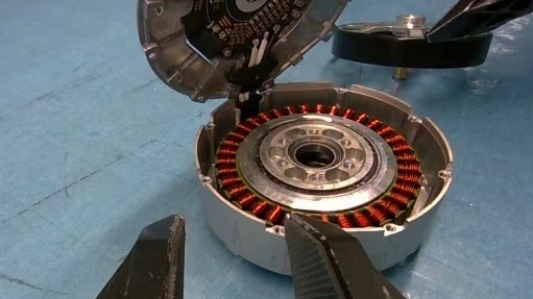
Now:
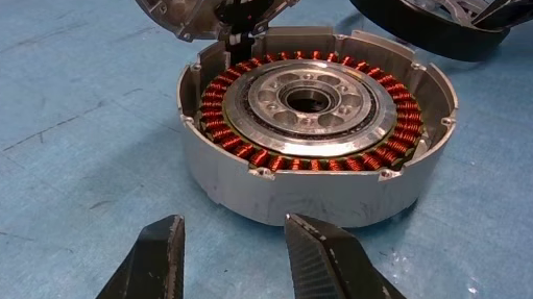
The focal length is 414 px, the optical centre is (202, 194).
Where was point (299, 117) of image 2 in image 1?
[308, 172]
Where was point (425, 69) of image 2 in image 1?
[420, 121]
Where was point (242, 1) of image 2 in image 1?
[250, 65]
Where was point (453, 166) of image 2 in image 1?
[452, 208]
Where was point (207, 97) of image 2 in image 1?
[221, 154]
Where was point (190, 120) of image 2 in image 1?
[208, 180]
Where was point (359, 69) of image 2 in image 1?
[360, 121]
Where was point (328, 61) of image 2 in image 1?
[330, 115]
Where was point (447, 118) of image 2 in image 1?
[444, 170]
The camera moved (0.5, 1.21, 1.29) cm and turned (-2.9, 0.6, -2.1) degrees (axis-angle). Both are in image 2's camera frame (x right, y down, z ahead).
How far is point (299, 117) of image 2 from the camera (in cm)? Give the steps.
Match in image 1: (308, 172)
Lens distortion: small
With the camera's turn undone = (308, 172) rotated by (2.9, -0.6, 2.1) degrees = (305, 155)
Disparity in y = 155 − 117 = 38 px
Pixels from centre = 155 − 194 = -39 px
Depth = (focal length × move down − pixels from centre × move ahead) ÷ disparity = (414 × 1.21 − (-39) × 1.29) ÷ 38 = (500.94 − (-50.31)) ÷ 38 = 551.25 ÷ 38 = 14.5 cm
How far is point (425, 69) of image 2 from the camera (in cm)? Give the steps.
Match in image 1: (420, 121)
Lens distortion: small
With the camera's turn undone = (420, 121) rotated by (2.9, -0.6, 2.1) degrees = (420, 108)
Disparity in y = 108 − 69 = 39 px
Pixels from centre = 108 − 194 = -86 px
Depth = (focal length × move down − pixels from centre × move ahead) ÷ disparity = (414 × 1.21 − (-86) × 1.29) ÷ 39 = (500.94 − (-110.94)) ÷ 39 = 611.88 ÷ 39 = 15.7 cm
